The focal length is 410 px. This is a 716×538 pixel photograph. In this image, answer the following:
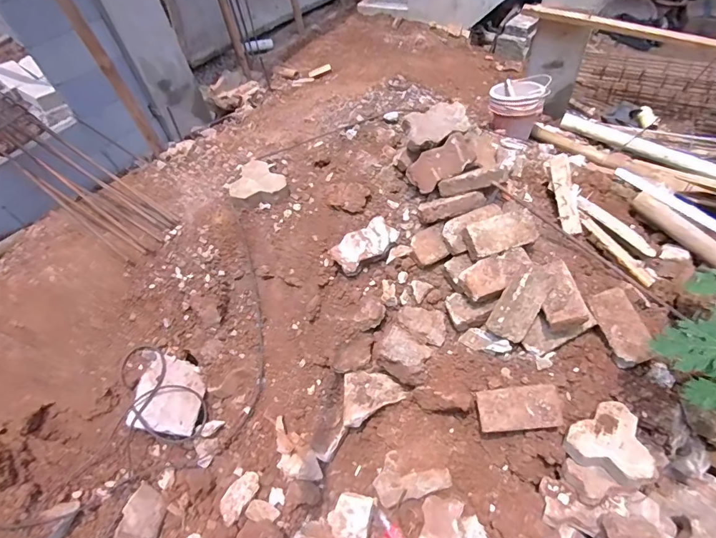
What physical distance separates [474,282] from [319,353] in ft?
1.805

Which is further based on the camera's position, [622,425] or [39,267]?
[39,267]

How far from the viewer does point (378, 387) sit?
129.9cm

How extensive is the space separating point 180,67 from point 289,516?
2.474m

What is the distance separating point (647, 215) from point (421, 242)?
0.804 m

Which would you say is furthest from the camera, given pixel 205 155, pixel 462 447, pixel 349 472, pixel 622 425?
pixel 205 155

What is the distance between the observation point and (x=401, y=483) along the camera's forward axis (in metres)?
1.221

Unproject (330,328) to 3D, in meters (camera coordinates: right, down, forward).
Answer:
(-0.087, 0.193, 1.350)

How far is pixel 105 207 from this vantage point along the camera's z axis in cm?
186.3

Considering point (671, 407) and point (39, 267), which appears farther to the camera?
point (39, 267)

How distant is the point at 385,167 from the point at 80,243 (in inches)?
48.52

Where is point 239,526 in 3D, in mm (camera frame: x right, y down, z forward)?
(-355, 775, 1271)

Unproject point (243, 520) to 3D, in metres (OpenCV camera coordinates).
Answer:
(-0.344, 0.761, 1.279)

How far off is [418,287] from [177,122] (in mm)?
2063

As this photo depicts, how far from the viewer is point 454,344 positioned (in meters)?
1.221

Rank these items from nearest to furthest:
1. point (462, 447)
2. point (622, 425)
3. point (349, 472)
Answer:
point (622, 425) → point (462, 447) → point (349, 472)

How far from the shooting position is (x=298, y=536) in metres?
1.261

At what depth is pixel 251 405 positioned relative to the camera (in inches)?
55.07

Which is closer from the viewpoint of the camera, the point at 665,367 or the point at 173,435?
the point at 665,367

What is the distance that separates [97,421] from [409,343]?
103.2 centimetres

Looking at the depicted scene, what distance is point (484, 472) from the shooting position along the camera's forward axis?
1.194 metres

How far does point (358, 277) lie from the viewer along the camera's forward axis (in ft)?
4.405

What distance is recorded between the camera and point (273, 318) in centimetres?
143.2
